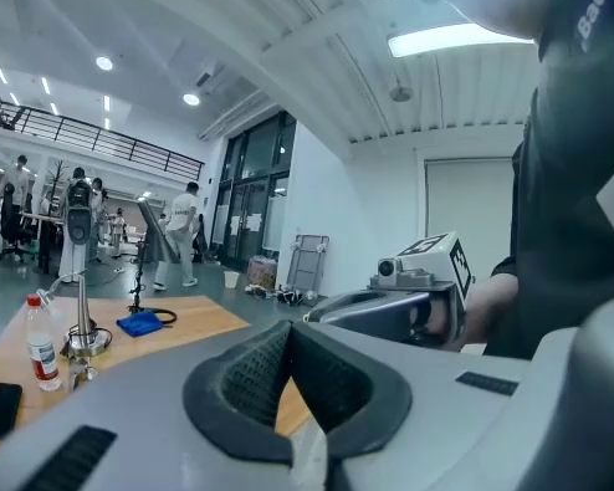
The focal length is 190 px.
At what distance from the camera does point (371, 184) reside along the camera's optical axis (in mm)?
2573

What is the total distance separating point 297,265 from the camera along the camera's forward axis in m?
3.087

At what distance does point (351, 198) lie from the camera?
2.726 metres

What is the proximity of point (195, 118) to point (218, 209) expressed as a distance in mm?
3149

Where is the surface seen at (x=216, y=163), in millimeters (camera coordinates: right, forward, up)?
(-2898, 5309, 2658)

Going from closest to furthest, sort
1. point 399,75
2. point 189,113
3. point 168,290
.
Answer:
point 399,75
point 168,290
point 189,113

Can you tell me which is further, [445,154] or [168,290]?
[168,290]

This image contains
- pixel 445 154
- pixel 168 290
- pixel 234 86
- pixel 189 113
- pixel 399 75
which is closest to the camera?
pixel 399 75

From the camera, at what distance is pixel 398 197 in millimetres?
2369

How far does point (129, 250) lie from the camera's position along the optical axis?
11.817 ft

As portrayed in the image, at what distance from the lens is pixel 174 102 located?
377.7 centimetres

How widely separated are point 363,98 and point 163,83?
5167 mm

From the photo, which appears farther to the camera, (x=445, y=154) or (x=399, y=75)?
(x=445, y=154)

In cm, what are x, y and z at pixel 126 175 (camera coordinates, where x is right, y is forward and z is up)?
(-524.7, 381.6, 197.8)

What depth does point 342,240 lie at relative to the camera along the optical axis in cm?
275.7

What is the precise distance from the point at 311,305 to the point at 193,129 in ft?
22.000

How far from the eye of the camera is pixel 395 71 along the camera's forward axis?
1172mm

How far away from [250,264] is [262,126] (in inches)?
152.86

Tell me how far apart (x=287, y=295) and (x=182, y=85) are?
5.707m

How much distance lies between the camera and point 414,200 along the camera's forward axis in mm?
2257

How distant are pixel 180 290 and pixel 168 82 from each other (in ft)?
16.916

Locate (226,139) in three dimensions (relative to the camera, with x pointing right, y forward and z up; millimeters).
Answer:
(-2660, 5387, 3562)

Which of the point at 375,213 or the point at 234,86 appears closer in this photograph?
the point at 375,213
